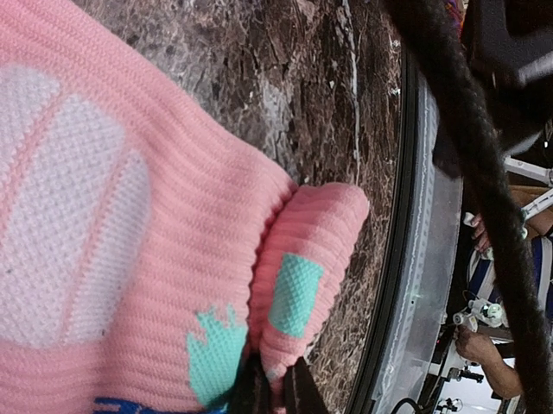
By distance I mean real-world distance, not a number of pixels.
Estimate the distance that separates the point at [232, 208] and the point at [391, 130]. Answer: They're about 156 mm apart.
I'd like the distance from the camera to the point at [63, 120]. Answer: About 41 mm from the camera.
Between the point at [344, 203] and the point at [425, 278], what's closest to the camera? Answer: The point at [344, 203], it seems.
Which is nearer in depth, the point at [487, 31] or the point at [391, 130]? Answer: The nearer one is the point at [487, 31].
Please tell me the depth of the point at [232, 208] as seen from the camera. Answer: Roughly 72 mm.
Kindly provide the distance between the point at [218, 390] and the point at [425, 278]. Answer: Approximately 303 mm.
